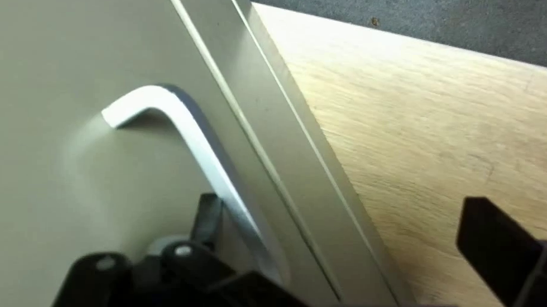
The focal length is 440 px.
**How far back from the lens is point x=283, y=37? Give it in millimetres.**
Its depth is about 363 millimetres.

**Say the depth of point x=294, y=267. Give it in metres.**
The camera is 0.229 metres from point x=294, y=267.

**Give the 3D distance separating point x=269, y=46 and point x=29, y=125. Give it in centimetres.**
Straight line: 24.4 centimetres.

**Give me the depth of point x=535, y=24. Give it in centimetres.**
The depth is 107.6 centimetres.

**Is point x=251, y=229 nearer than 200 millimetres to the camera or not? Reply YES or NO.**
YES

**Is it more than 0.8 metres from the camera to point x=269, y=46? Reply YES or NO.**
NO

